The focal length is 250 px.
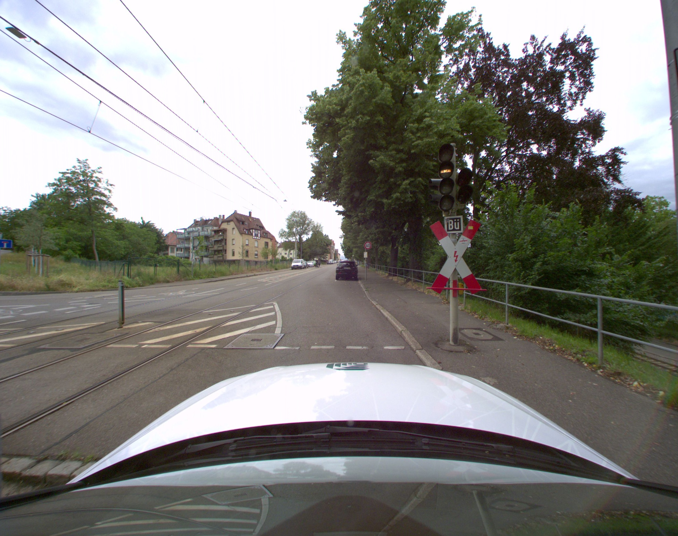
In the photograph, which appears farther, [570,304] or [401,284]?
[401,284]

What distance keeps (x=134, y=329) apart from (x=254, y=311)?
281cm

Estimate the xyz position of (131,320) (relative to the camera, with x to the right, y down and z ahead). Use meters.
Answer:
(-5.56, 1.38, 6.63)

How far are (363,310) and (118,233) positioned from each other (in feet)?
250

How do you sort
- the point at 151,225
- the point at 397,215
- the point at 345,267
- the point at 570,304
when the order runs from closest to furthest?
the point at 570,304, the point at 397,215, the point at 345,267, the point at 151,225

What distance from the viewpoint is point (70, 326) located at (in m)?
6.02

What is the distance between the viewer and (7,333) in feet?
18.1

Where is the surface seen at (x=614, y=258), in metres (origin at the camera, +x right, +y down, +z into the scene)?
(17.64, -0.50, 16.53)

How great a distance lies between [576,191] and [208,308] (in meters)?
15.3

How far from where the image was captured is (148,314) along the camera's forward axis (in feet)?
24.3

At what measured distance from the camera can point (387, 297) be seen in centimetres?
997

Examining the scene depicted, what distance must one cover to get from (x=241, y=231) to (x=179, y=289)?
61.0m

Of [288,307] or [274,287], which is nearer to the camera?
[288,307]

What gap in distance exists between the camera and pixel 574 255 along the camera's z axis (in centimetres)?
662

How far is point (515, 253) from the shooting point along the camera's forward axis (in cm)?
707

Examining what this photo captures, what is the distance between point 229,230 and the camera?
234ft

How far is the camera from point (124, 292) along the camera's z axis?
40.5ft

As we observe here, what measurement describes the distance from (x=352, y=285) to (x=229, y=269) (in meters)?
16.1

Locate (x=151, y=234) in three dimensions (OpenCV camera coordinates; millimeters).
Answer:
(-49566, -8218, 65220)

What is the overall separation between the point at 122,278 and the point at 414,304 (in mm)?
17485

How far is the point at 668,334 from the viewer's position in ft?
108

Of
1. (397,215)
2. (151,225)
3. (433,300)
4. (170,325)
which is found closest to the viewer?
(170,325)

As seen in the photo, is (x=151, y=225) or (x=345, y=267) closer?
(x=345, y=267)
